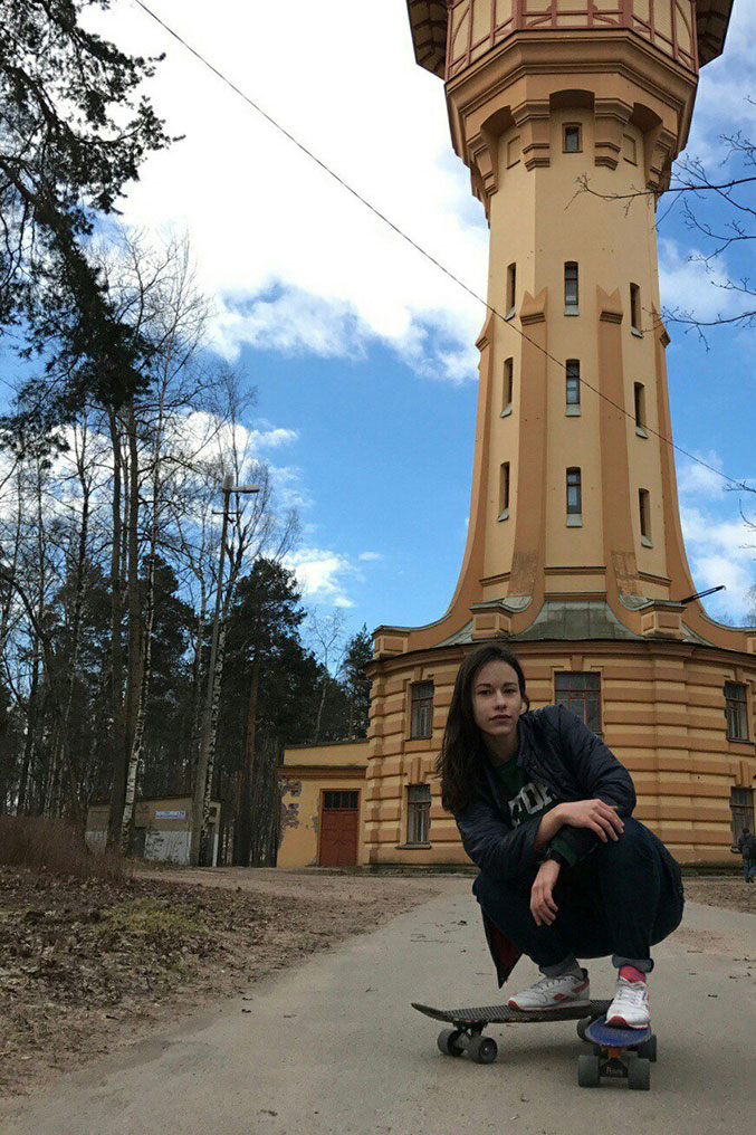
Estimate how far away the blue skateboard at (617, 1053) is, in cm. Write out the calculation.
Opposite edges: (579, 1057), (656, 1057)
True size ≈ 24.1 cm
Size in the image = 656 - 579 = 77 px
Focal length ≈ 1020 px
Distance = focal length · true size / size in the image = 1020 · 24.1 / 77 = 319.2 cm
